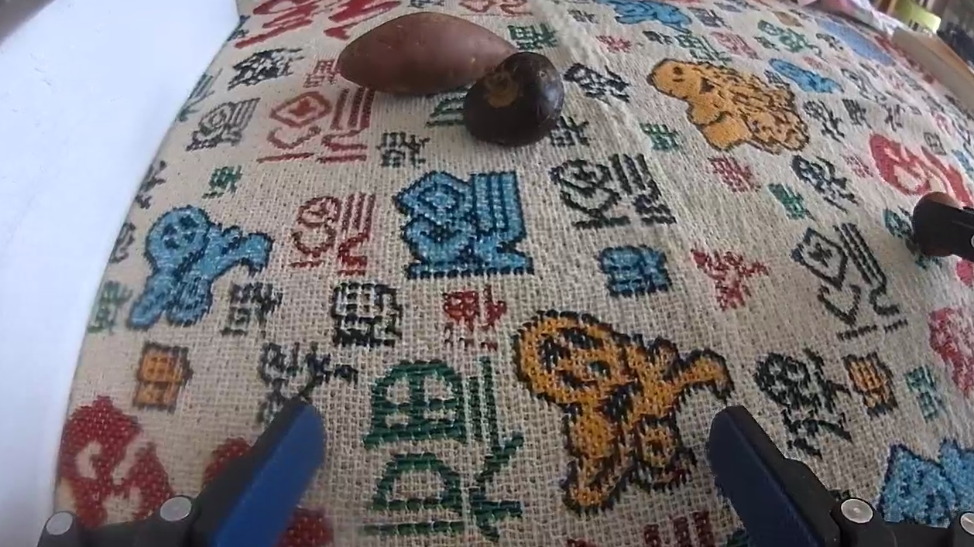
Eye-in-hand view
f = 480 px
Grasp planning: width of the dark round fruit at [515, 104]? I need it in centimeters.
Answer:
approximately 4.2 cm
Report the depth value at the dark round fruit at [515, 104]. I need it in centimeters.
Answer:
approximately 17.4 cm
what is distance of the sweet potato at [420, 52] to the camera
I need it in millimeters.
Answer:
approximately 188 mm
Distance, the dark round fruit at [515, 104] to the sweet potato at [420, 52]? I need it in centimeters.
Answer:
approximately 5.3 cm
